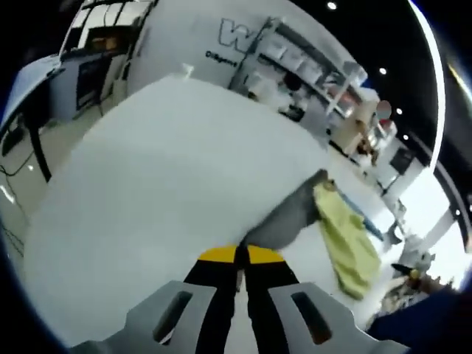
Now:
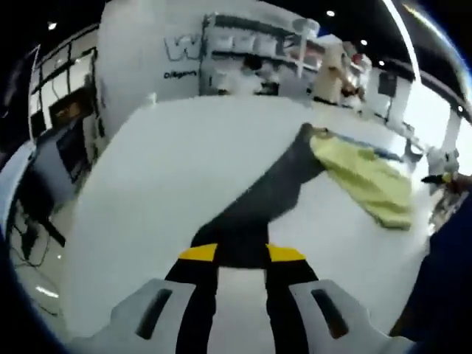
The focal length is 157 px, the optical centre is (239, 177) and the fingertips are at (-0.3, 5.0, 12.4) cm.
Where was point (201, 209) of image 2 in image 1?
[206, 211]
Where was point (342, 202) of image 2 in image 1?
[320, 254]
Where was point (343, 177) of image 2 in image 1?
[329, 232]
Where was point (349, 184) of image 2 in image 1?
[331, 241]
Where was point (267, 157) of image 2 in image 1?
[279, 186]
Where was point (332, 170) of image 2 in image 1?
[323, 222]
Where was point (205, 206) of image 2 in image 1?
[211, 211]
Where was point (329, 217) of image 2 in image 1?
[306, 264]
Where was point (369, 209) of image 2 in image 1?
[337, 270]
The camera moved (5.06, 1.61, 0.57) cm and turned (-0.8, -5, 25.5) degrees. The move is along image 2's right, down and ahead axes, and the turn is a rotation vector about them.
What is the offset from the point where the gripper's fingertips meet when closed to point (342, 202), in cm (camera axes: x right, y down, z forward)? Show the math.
Same point in image 1: (320, 254)
Lens distortion: too large to triangulate
Estimated depth ~ 22.9 cm
Right of the camera ~ 17.9 cm
Down from the camera ~ 4.4 cm
From the fingertips = (right, down, depth) - fingertips = (17.9, 4.4, 22.9) - (-0.3, 5.0, 12.4) = (18.2, -0.6, 10.5) cm
Would closing now pinch that exact spot? no
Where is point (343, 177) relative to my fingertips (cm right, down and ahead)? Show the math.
Same point in image 1: (329, 232)
Lens distortion: too large to triangulate
Estimated depth ~ 27.2 cm
Right of the camera ~ 21.3 cm
Down from the camera ~ 0.0 cm
From the fingertips = (right, down, depth) - fingertips = (21.3, 0.0, 27.2) - (-0.3, 5.0, 12.4) = (21.6, -5.0, 14.8) cm
Would closing now pinch that exact spot? no
